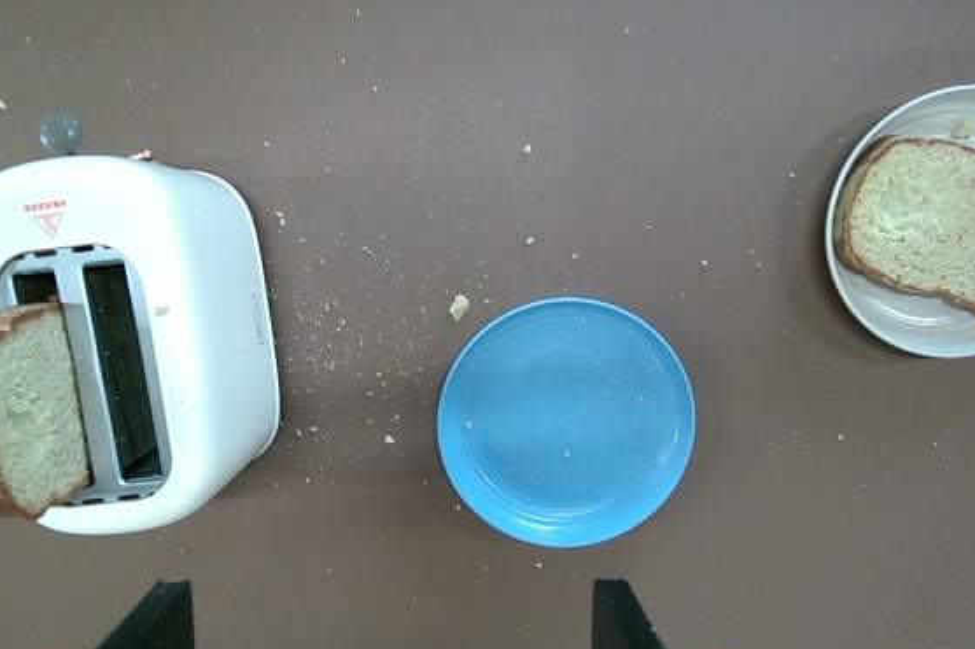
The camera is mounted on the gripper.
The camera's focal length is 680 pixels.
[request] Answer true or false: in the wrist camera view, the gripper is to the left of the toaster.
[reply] false
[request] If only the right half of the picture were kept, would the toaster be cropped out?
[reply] yes
